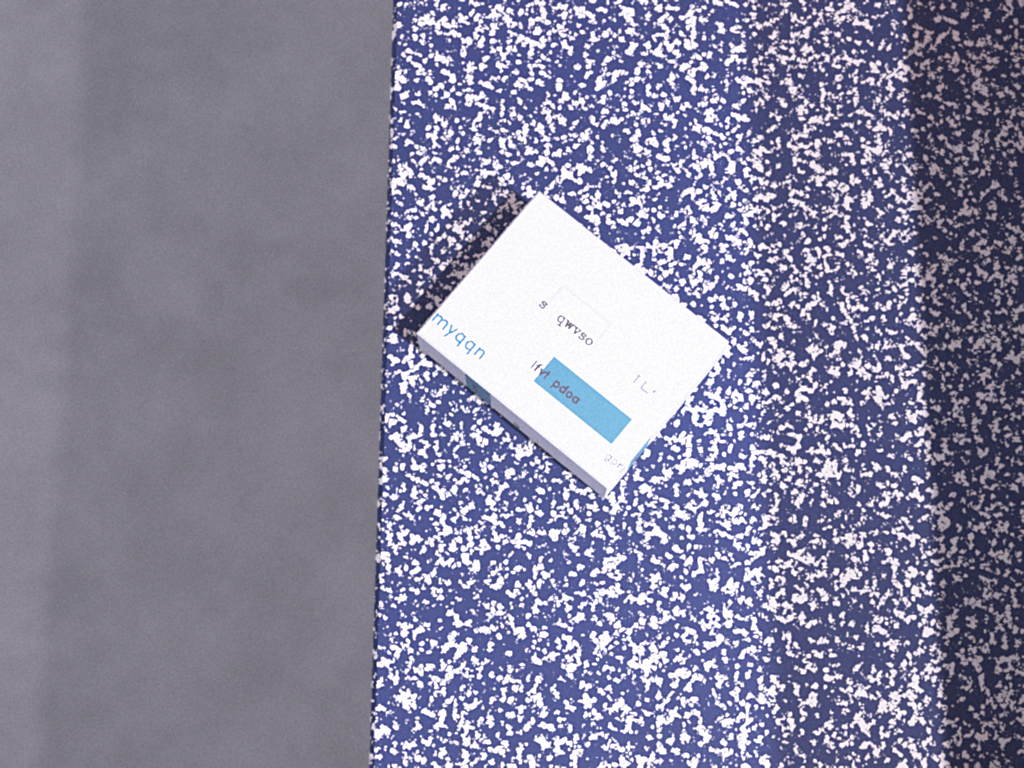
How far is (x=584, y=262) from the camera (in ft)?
2.246

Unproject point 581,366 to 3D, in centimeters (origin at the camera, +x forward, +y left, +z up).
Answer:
(67.7, -2.5, 0.6)

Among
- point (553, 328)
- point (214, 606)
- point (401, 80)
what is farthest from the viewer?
point (214, 606)

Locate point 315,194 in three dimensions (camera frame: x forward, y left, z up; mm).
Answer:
(1423, 147, 142)

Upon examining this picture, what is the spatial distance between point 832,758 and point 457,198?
24.7cm

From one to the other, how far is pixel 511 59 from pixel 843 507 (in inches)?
8.31

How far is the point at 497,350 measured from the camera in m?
0.678

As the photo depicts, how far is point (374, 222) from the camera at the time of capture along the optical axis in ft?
4.653

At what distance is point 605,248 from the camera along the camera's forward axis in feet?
2.249

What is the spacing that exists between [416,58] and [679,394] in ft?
0.554

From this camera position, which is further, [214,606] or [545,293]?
[214,606]

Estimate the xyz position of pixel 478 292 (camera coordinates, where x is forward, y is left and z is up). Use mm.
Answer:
(682, 12, 33)

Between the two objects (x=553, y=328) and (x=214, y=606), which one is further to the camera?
(x=214, y=606)

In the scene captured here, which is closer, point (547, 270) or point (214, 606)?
point (547, 270)

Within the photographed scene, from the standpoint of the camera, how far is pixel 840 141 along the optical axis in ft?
2.365

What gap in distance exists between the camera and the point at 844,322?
0.707m

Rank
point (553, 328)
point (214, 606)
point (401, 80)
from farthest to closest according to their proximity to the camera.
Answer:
point (214, 606), point (401, 80), point (553, 328)

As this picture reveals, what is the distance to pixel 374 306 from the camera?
140.5cm

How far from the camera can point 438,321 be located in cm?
68.0

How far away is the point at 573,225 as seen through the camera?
2.255ft

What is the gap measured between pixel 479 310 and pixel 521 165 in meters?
0.070
